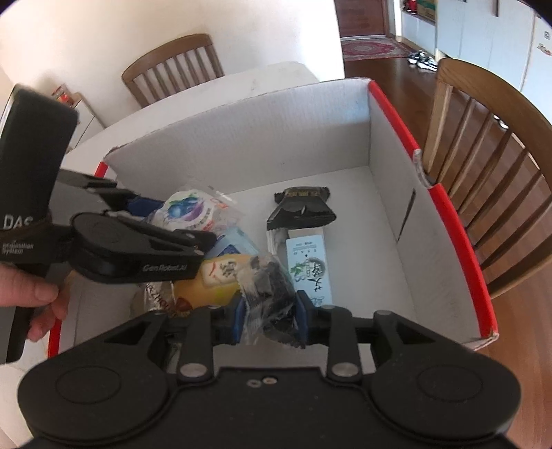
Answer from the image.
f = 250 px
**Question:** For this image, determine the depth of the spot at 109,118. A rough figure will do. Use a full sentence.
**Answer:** The distance between the lens and the spot at 109,118 is 107 cm.

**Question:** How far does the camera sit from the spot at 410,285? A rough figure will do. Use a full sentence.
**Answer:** Looking through the camera, the spot at 410,285 is about 19 cm away.

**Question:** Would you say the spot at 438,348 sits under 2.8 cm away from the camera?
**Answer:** No.

